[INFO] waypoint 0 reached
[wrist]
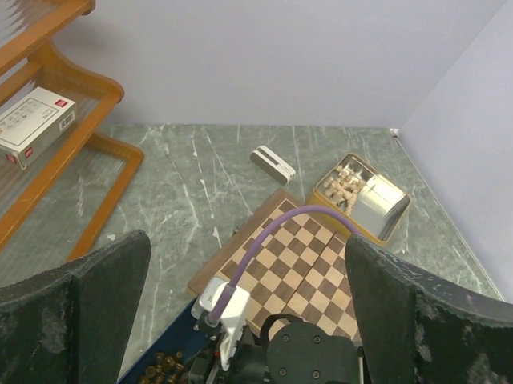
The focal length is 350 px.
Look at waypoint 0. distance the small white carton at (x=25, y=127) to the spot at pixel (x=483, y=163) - 93.3cm
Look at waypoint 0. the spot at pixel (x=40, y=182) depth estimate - 42.8cm
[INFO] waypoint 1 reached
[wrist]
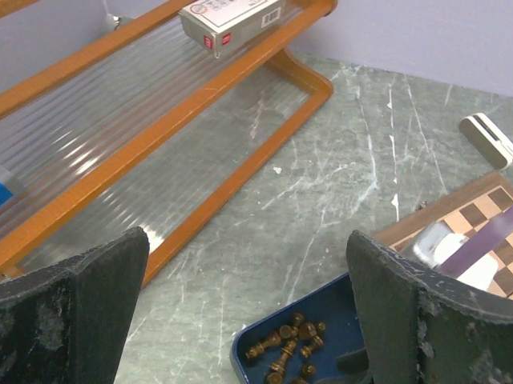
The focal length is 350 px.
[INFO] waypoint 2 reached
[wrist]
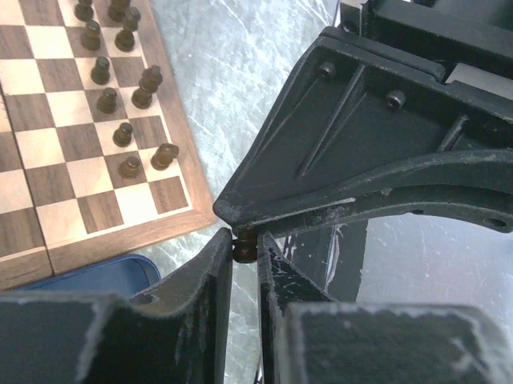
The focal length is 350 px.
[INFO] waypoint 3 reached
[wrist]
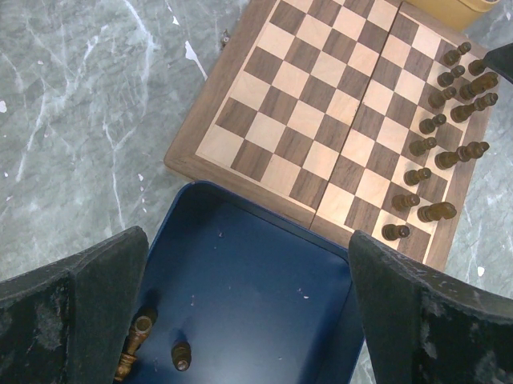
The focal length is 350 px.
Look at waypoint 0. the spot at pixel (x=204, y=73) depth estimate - 69.9cm
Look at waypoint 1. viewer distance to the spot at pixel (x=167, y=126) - 32.4cm
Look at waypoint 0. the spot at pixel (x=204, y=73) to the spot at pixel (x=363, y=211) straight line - 45.8cm
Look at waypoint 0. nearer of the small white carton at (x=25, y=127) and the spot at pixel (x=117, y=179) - the small white carton at (x=25, y=127)
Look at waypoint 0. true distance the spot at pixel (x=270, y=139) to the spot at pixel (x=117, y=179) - 37.4cm
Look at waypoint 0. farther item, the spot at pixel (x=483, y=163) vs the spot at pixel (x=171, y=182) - the spot at pixel (x=483, y=163)
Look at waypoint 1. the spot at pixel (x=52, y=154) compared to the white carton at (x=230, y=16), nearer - the spot at pixel (x=52, y=154)
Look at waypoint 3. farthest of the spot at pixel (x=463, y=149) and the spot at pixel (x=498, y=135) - the spot at pixel (x=498, y=135)
